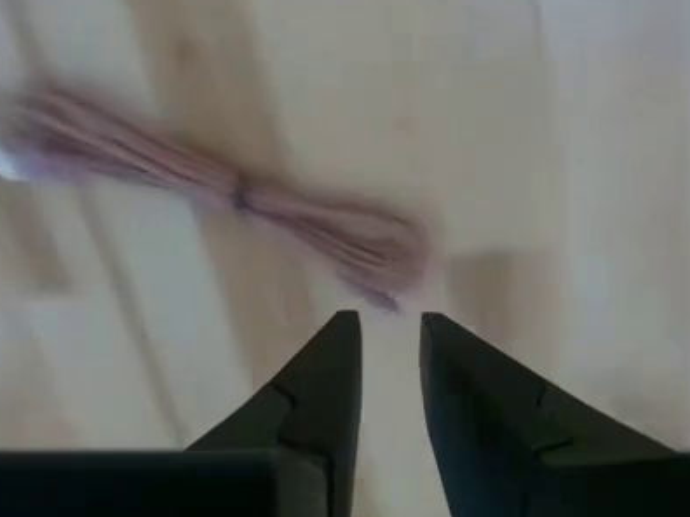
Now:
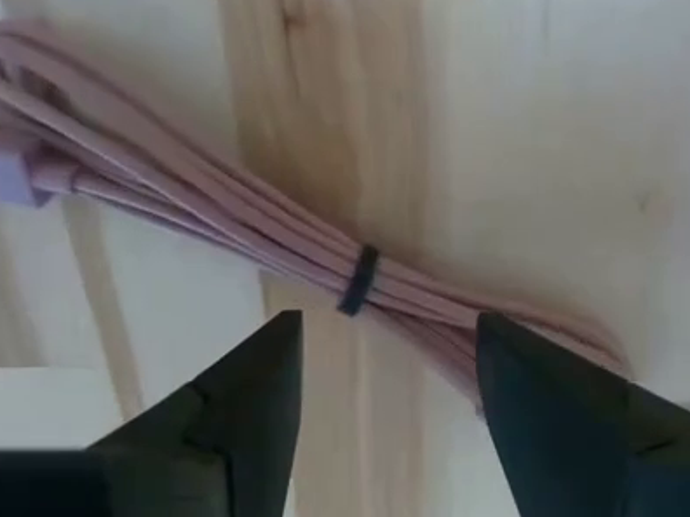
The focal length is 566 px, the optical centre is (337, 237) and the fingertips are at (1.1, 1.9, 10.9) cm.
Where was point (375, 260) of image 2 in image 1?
[247, 183]
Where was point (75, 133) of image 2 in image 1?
[82, 137]
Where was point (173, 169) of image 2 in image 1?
[136, 150]
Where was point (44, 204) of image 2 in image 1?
[59, 176]
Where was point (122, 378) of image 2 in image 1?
[119, 282]
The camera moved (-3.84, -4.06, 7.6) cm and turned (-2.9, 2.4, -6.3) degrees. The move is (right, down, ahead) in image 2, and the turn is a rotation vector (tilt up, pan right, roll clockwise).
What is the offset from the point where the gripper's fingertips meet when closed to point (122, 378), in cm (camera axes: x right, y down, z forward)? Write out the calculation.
In image 1: (119, 282)
Lens distortion: small
Corrected for the turn = (119, 282) rotated by (2.9, -2.4, 6.3) degrees = (90, 228)
Shift in y = 228 - 378 = -150 px
Pixels from centre = 228 - 237 = -9 px
Depth = (focal length * move down - pixels from centre * move ahead) / shift = (566 * (-4.06) - (-9) * 7.6) / (-150) = (-2297.96 - (-68.4)) / (-150) = -2229.56 / (-150) = 14.9 cm
Right of the camera = (x - centre x) * depth / focal length = (122 - 337) * 14.9 / 566 = -5.7 cm
Down from the camera = (y - centre y) * depth / focal length = (378 - 237) * 14.9 / 566 = 3.7 cm
From the fingertips = (right, down, depth) - fingertips = (-5.7, 3.7, 14.9) - (1.1, 1.9, 10.9) = (-6.8, 1.8, 4.0) cm
Between the fingers? no
